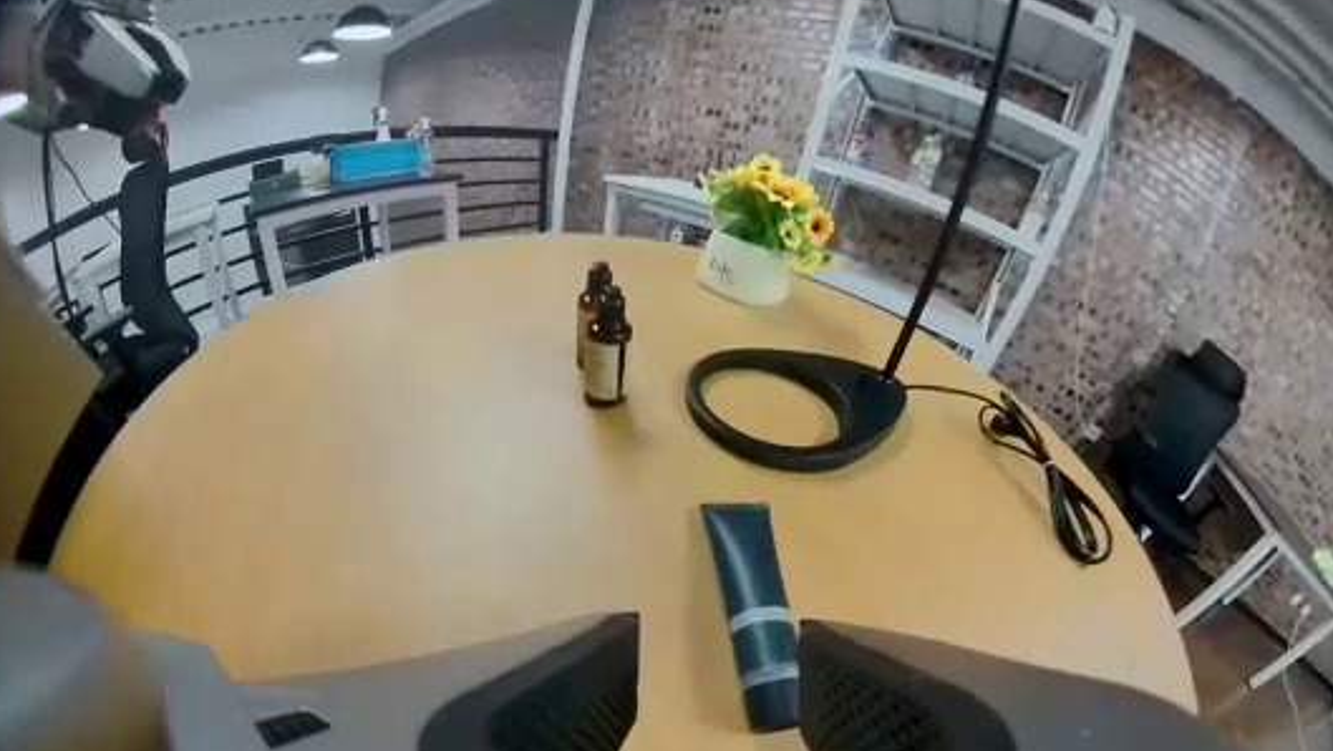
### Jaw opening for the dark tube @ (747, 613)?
2.6 cm

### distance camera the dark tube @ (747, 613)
14.8 cm

